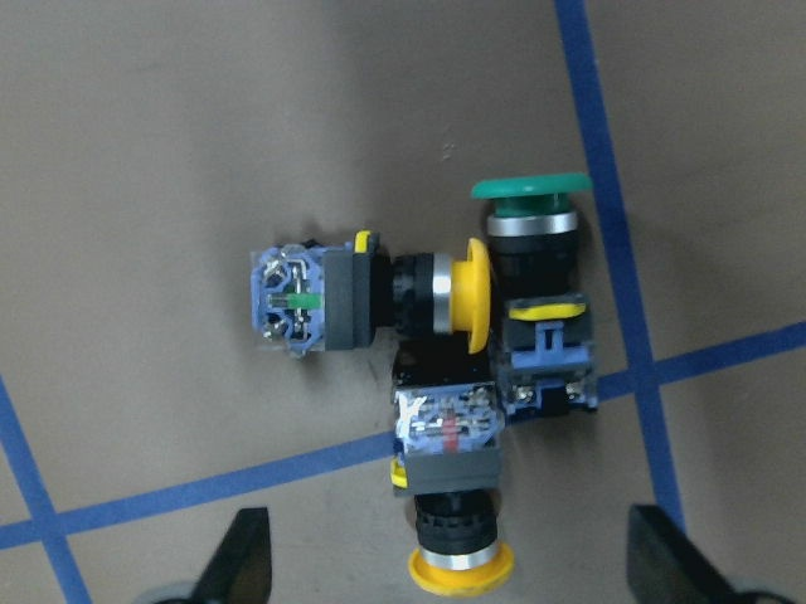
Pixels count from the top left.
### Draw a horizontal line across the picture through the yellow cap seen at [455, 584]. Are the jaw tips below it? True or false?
False

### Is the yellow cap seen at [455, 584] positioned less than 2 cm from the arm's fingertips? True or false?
False

